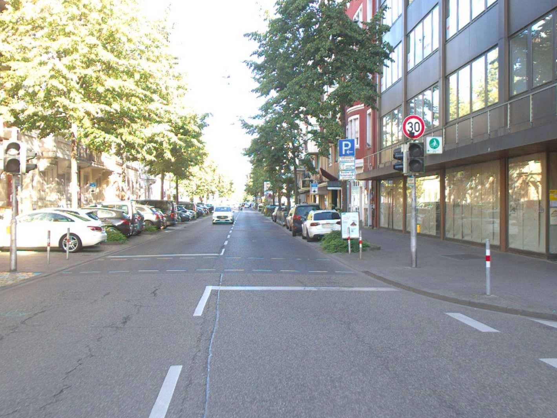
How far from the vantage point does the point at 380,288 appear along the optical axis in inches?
500

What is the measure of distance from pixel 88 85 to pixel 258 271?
14230mm

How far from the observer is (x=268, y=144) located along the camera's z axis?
46.9m

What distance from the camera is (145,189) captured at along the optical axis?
250 ft

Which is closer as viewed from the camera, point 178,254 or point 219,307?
point 219,307

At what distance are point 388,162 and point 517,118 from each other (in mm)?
16123

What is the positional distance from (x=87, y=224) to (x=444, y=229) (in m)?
13.6

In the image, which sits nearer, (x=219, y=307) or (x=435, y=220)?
(x=219, y=307)

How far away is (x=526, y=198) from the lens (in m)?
17.9

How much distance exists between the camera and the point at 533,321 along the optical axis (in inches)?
359

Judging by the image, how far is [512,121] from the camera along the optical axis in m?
18.8

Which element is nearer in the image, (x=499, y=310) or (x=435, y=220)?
(x=499, y=310)

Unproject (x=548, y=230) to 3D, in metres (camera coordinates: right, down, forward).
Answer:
(7.10, 0.54, 16.48)

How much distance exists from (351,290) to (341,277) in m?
2.56

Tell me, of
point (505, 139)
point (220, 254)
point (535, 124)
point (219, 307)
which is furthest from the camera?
point (220, 254)

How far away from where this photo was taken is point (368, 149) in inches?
1564

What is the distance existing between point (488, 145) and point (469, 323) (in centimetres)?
950

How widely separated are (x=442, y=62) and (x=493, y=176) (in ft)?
21.6

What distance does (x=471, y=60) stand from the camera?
22306 millimetres

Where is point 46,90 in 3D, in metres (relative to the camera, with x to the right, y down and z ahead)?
(-9.42, -4.58, 25.99)

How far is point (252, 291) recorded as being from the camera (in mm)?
12050

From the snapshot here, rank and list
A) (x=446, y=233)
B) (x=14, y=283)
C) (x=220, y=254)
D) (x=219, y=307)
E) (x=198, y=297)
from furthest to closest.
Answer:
(x=446, y=233)
(x=220, y=254)
(x=14, y=283)
(x=198, y=297)
(x=219, y=307)

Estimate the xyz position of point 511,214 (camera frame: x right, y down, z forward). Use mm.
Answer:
(7027, 162, 18929)
